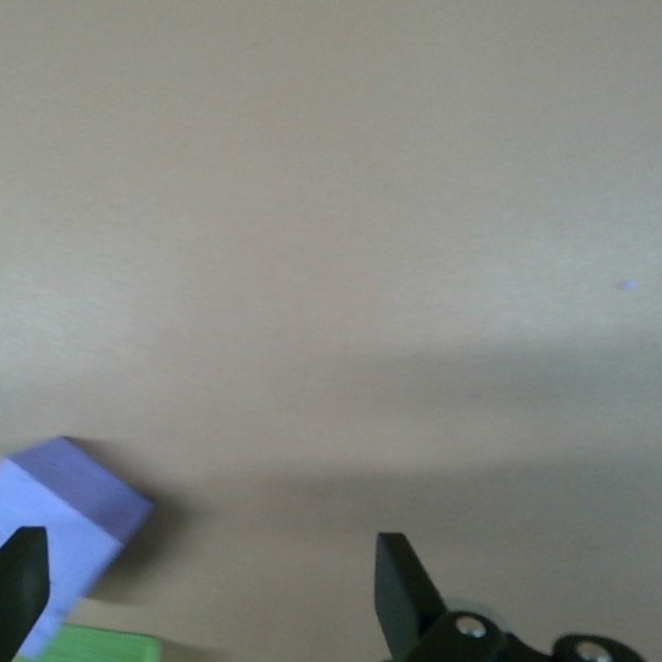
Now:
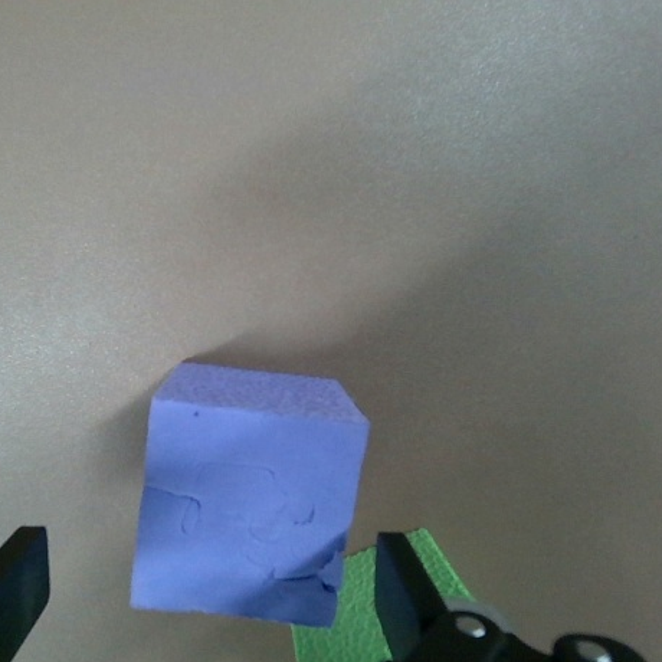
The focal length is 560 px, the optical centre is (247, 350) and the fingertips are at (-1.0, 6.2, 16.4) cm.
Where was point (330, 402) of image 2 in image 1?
[121, 517]
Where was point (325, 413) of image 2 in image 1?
[103, 524]
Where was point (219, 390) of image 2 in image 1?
[57, 471]
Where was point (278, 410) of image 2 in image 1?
[74, 505]
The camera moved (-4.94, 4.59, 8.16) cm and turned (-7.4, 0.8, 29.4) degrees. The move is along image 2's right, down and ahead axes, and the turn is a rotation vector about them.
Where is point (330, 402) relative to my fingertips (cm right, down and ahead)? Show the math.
Same point in image 1: (121, 517)
Lens distortion: small
With the camera's turn undone = (121, 517) rotated by (7.4, -0.8, -29.4) degrees = (195, 484)
Disparity in x = 195 - 330 = -135 px
Pixels from centre = 195 - 247 = -52 px
Depth = (focal length * move right - pixels from centre * move ahead) / disparity = (560 * (-4.94) - (-52) * 8.16) / (-135) = (-2766.4 - (-424.32)) / (-135) = -2342.08 / (-135) = 17.3 cm
Right of the camera = (x - centre x) * depth / focal length = (330 - 247) * 17.3 / 560 = 2.6 cm
Down from the camera = (y - centre y) * depth / focal length = (402 - 350) * 17.3 / 560 = 1.6 cm
From the fingertips = (right, down, depth) - fingertips = (2.6, 1.6, 17.3) - (-1.0, 6.2, 16.4) = (3.6, -4.6, 0.9) cm
Would closing now pinch that exact spot? no
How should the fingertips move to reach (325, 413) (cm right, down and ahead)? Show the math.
Same point in image 1: (103, 524)
Lens distortion: small
With the camera's turn undone = (103, 524) rotated by (7.4, -0.8, -29.4) degrees = (183, 498)
Disparity in x = 183 - 325 = -142 px
Pixels from centre = 183 - 247 = -64 px
Depth = (focal length * move right - pixels from centre * move ahead) / disparity = (560 * (-4.94) - (-64) * 8.16) / (-142) = (-2766.4 - (-522.24)) / (-142) = -2244.16 / (-142) = 15.8 cm
Right of the camera = (x - centre x) * depth / focal length = (325 - 247) * 15.8 / 560 = 2.2 cm
Down from the camera = (y - centre y) * depth / focal length = (413 - 350) * 15.8 / 560 = 1.8 cm
From the fingertips = (right, down, depth) - fingertips = (2.2, 1.8, 15.8) - (-1.0, 6.2, 16.4) = (3.2, -4.4, -0.6) cm
Would closing now pinch that exact spot? no
